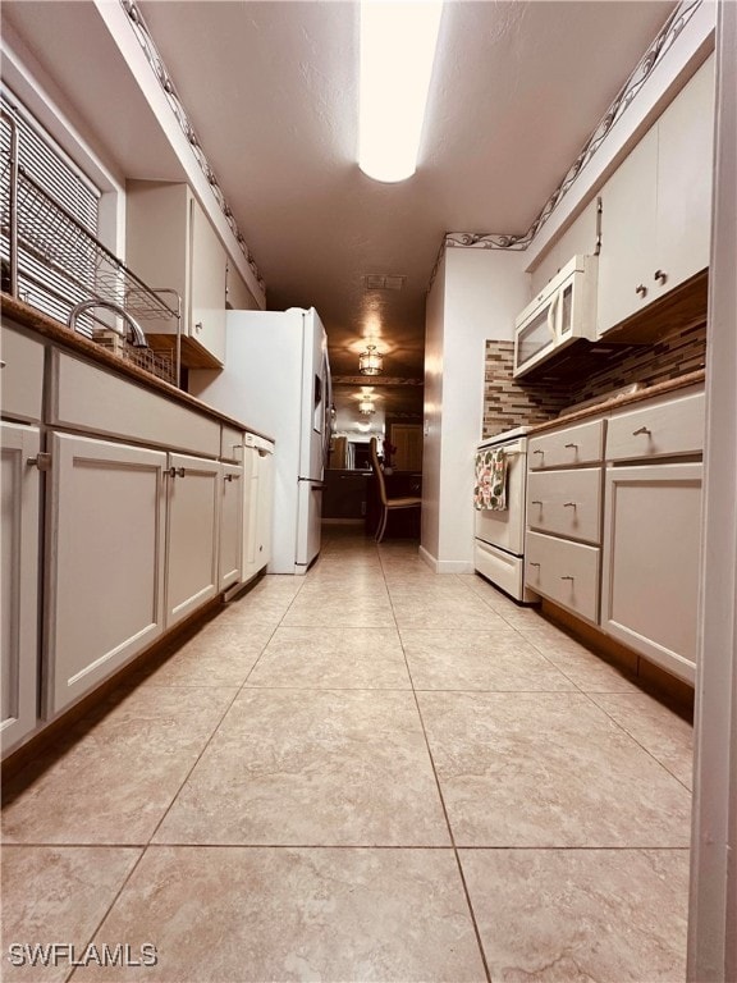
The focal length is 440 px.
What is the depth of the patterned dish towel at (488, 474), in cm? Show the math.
Endpoints: (491, 447), (489, 511)
True size ≈ 35.9 cm
Size in pixels = sqrt((491 - 489)^2 + (511 - 447)^2) = 64 px
Distance from the camera = focal length * true size / size in pixels = 440 * 35.9 / 64 = 246.8 cm
